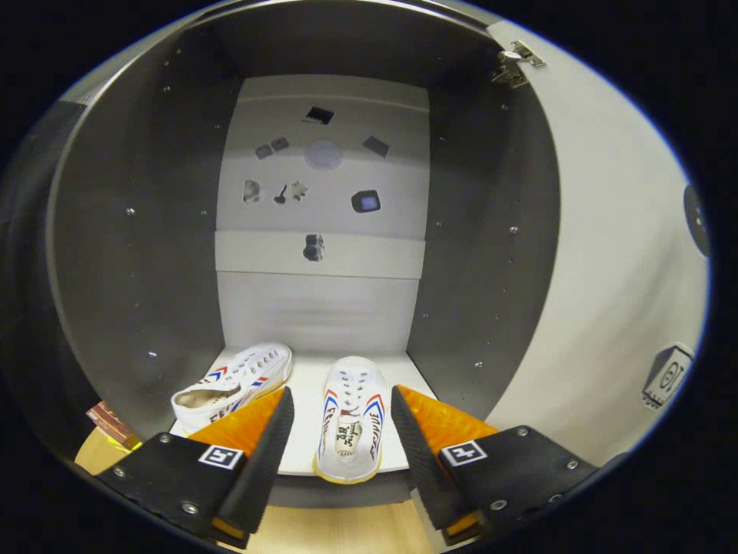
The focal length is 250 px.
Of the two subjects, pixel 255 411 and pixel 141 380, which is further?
pixel 141 380

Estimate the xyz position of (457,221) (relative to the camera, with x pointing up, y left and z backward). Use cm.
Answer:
(8.1, -11.4, -30.2)

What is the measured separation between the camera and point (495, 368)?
0.20 metres

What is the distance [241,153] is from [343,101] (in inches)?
8.04

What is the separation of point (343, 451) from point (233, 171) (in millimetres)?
439

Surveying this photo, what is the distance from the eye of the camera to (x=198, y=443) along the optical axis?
5.7 cm

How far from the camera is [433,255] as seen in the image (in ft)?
1.22

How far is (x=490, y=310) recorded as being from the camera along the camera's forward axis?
0.757 ft

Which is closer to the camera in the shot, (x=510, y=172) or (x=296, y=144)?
(x=510, y=172)

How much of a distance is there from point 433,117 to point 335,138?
0.18m

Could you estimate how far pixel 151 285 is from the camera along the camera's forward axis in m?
0.18

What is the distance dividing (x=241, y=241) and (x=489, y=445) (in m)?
0.39

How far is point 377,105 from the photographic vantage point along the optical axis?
1.135 feet

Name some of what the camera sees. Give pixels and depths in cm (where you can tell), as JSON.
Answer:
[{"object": "wooden floor", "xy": [337, 531]}, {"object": "shoe cabinet", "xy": [137, 231], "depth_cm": 14.9}, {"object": "white bottom shelf", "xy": [306, 385], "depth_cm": 31.5}]

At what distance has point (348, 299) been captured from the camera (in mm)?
397

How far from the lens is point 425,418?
10.1 cm

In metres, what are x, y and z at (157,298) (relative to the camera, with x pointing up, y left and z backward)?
(-0.023, 0.212, -0.188)

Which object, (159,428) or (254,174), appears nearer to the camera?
(159,428)
